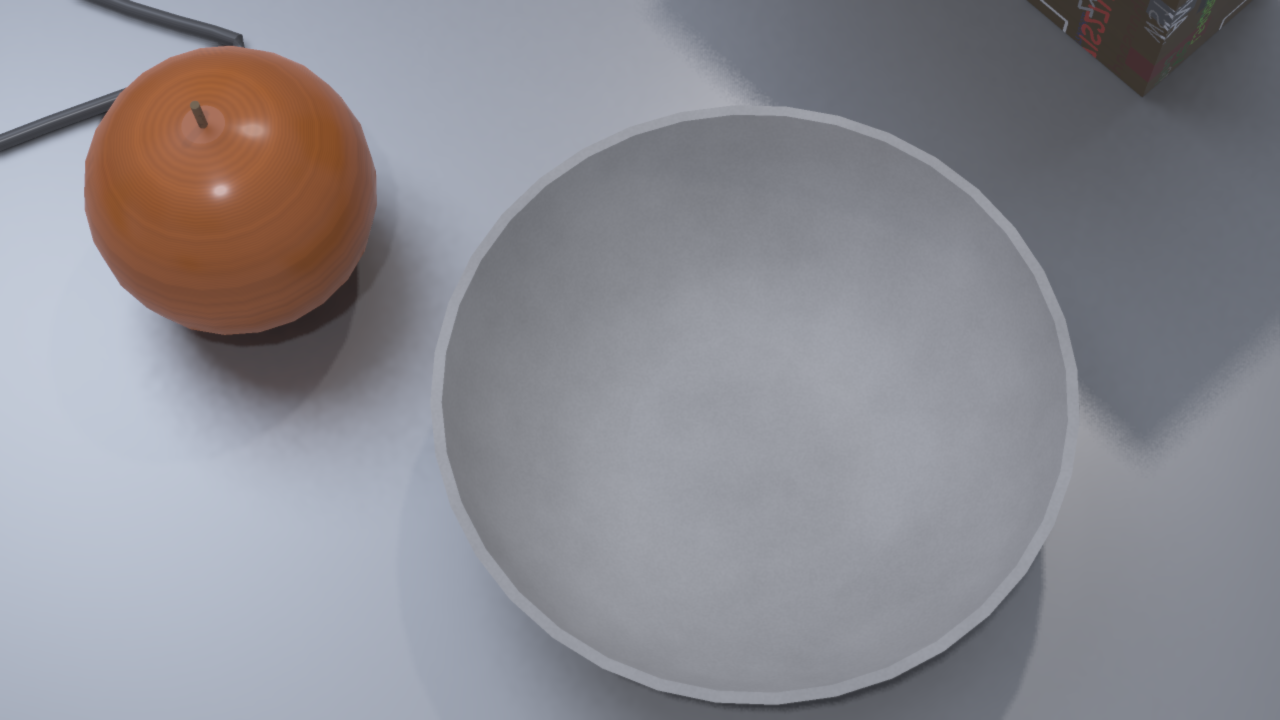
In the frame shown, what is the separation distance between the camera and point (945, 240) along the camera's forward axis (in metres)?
0.58

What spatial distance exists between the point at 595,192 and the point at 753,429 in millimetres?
80

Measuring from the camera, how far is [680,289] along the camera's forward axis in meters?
0.60

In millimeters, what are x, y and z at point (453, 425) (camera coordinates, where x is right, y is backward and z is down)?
(-49, -548, 17)

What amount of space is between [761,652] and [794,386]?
8.3 cm

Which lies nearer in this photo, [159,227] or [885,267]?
[159,227]

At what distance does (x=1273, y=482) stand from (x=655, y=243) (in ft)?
0.61

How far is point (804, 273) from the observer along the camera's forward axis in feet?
1.96

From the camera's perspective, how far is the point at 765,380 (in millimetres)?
591

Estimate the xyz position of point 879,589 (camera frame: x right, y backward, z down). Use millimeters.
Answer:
(64, -558, 62)

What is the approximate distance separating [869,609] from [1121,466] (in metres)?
0.09

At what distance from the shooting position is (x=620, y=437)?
58.5cm

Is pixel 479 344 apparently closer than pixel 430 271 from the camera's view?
Yes

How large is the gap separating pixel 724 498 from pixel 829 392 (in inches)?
1.72

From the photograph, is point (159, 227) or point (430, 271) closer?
point (159, 227)

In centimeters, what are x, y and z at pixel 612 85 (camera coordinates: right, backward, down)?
(-0.8, -63.6, -8.4)

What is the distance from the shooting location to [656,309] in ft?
1.96

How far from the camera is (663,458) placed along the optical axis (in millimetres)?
583

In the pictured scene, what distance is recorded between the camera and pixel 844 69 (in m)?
0.64

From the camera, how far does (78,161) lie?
2.067 ft

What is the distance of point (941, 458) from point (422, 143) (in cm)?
18.4
